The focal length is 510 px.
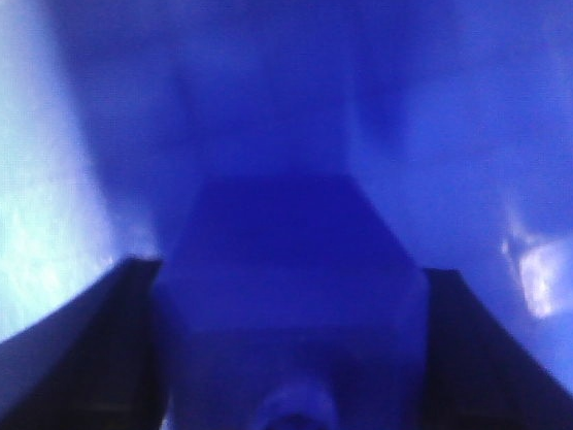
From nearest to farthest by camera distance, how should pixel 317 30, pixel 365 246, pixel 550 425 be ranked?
pixel 550 425 → pixel 365 246 → pixel 317 30

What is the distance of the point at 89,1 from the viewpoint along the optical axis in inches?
5.77

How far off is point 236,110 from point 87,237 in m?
0.061

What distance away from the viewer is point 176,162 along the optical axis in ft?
0.506

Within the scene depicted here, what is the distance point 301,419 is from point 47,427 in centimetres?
3.5

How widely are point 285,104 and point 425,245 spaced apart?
61mm

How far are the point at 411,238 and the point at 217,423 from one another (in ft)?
0.301

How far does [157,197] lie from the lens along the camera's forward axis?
0.155 meters

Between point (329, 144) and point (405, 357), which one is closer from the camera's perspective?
point (405, 357)

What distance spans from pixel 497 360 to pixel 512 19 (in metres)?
0.113

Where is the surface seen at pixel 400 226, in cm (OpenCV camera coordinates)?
(3.5, 0.3, 15.8)

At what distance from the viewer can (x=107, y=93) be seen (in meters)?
0.154

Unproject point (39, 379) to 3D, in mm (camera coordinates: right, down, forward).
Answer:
(-32, 21, 66)

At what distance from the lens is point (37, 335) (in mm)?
79

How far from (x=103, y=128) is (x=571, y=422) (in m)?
0.138

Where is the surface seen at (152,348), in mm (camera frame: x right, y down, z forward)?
(-22, 22, 85)

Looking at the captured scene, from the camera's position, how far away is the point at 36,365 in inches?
2.76

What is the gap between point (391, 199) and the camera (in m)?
0.157

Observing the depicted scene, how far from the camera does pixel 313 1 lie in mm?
144

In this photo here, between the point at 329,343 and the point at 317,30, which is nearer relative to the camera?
the point at 329,343

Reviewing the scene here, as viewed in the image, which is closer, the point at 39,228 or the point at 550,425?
the point at 550,425

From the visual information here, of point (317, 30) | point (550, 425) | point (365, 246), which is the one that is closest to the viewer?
point (550, 425)

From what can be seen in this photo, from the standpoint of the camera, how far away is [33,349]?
2.94 inches
